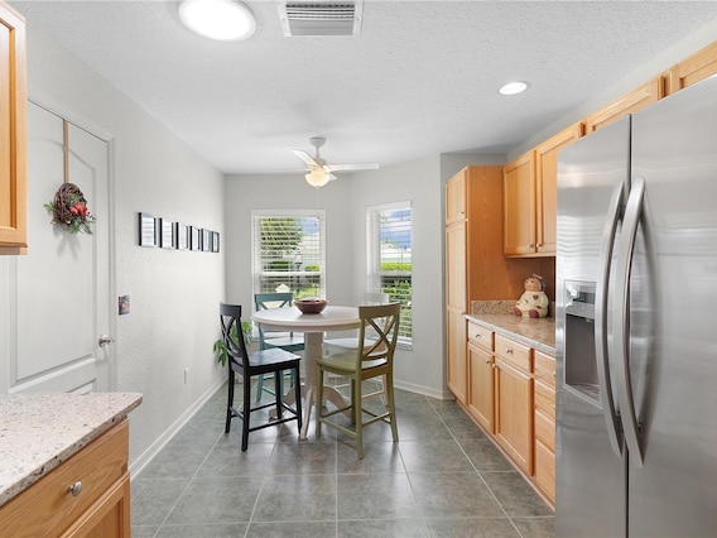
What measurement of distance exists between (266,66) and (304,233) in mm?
2752

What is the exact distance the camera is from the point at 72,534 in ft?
3.01

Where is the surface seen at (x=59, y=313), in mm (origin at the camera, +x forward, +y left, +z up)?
(1868, 1506, -226)

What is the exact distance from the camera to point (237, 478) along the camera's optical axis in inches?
95.3

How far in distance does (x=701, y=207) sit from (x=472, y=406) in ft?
8.72

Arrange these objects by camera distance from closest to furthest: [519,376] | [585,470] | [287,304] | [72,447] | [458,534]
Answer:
[72,447] < [585,470] < [458,534] < [519,376] < [287,304]

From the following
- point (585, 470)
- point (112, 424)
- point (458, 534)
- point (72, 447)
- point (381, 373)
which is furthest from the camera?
point (381, 373)

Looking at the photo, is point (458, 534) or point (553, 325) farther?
point (553, 325)

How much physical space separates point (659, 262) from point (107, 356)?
2.64 m

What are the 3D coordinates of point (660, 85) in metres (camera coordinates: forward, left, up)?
(1.69, -1.30, 0.79)

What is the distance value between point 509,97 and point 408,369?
2824 mm

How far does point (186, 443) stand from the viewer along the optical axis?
287 centimetres

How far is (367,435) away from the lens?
307cm

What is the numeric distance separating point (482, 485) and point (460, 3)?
8.52 feet

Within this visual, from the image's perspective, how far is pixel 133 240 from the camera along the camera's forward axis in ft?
8.19

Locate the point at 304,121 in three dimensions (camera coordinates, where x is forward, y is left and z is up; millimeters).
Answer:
(2955, 421, 1145)

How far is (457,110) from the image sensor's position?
2844 millimetres

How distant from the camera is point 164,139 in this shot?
298cm

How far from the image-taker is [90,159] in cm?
209

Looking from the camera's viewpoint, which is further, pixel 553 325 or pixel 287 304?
pixel 287 304

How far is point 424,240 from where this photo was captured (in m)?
4.07

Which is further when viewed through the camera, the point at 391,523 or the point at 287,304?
the point at 287,304

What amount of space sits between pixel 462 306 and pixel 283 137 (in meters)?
2.16
